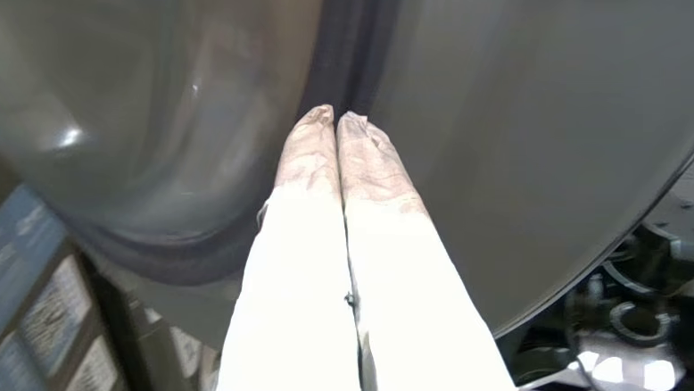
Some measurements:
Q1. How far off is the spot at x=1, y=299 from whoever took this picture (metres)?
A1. ~0.554 m

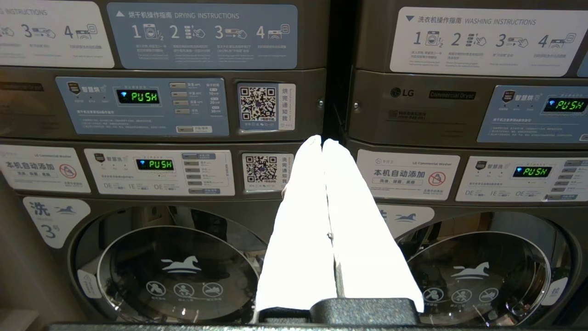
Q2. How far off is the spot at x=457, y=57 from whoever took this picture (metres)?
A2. ~0.476 m

